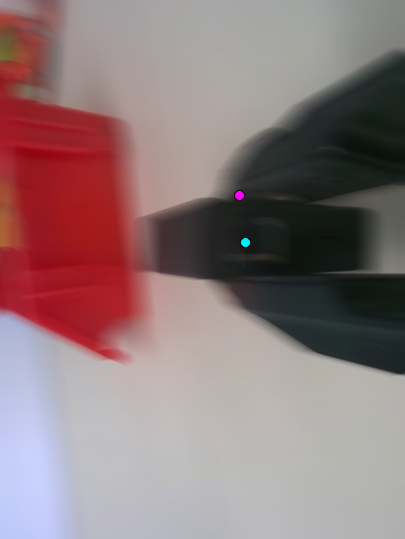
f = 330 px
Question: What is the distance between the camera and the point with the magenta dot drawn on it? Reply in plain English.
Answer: By my estimate, the point with the magenta dot drawn on it is 8.1 cm from the camera.

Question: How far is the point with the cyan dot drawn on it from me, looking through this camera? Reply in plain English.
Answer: The z-distance from the camera to the point with the cyan dot drawn on it is 8.1 cm.

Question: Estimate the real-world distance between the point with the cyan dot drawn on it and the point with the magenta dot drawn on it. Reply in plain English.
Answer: The distance of the point with the cyan dot drawn on it from the point with the magenta dot drawn on it is about 1.1 cm.

